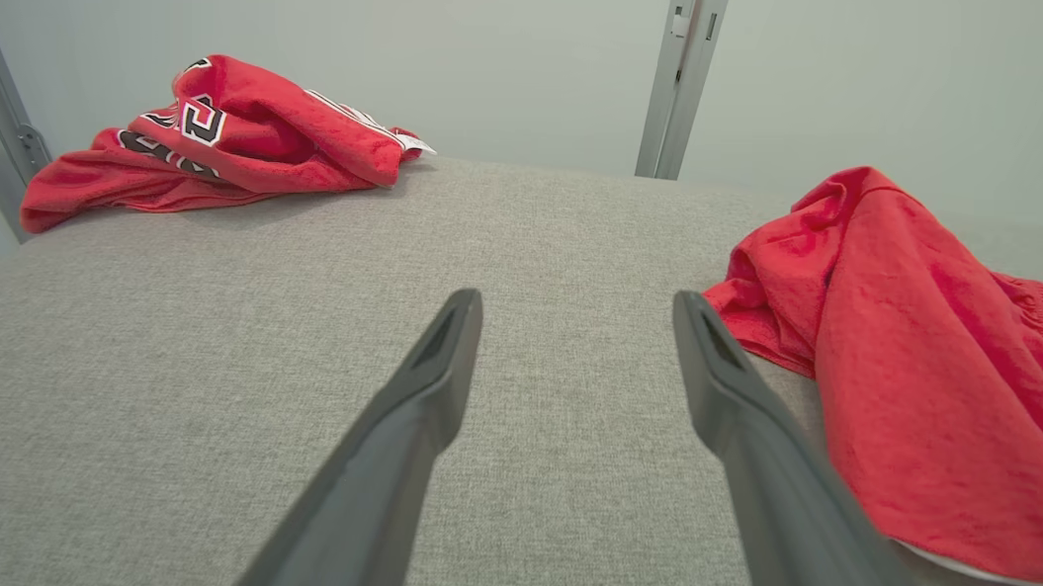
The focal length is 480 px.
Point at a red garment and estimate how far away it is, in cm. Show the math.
Pixel: (252, 140)
Edge pixels: (207, 57), (227, 205)
Apparent span = sqrt((227 - 207)^2 + (205 - 57)^2) = 149 px
Actual span ≈ 10.0 cm
Depth = focal length * actual span / apparent span = 480 * 10.0 / 149 = 32.2 cm
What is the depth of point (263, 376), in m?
0.222
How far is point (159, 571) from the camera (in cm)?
15.8
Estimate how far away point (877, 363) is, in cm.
20.9
